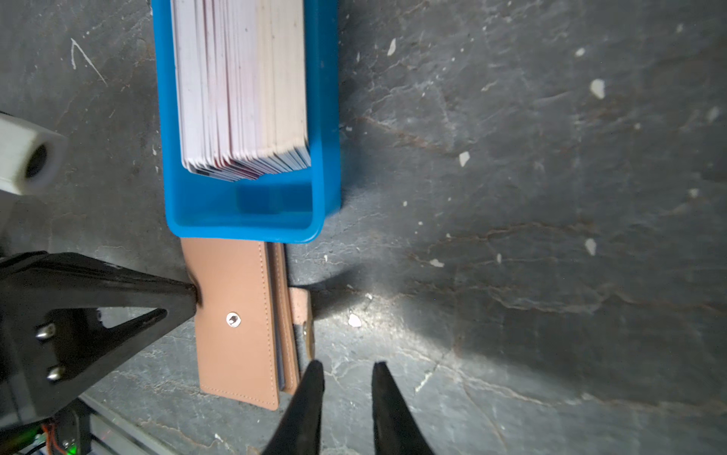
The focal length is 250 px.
**Question:** Distance of the card holder at [235, 314] from the gripper fingertips? Roughly is fine.
**Answer:** 4 in.

**Question:** Distance of the credit cards at [241, 86] from the gripper fingertips? Roughly is fine.
**Answer:** 4 in.

